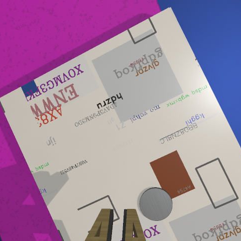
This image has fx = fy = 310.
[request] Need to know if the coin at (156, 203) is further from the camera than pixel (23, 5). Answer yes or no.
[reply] no
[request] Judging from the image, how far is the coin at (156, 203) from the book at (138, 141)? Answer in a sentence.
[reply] The coin at (156, 203) and the book at (138, 141) are 3.8 cm apart.
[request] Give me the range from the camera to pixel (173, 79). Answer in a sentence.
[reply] The estimated depth of pixel (173, 79) from the camera is 18.4 cm.
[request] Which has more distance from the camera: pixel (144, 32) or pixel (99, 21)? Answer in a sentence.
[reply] Seen from the camera, of pixel (99, 21) and pixel (144, 32) the further one is pixel (99, 21).
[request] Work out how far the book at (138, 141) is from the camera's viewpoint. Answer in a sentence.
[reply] The z-distance from the camera to the book at (138, 141) is 18.8 cm.
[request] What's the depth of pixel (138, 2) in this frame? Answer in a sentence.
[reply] Pixel (138, 2) appears at a camera distance of 21.0 cm.
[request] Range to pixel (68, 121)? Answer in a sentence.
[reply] The distance from the camera to pixel (68, 121) is 19.6 cm.
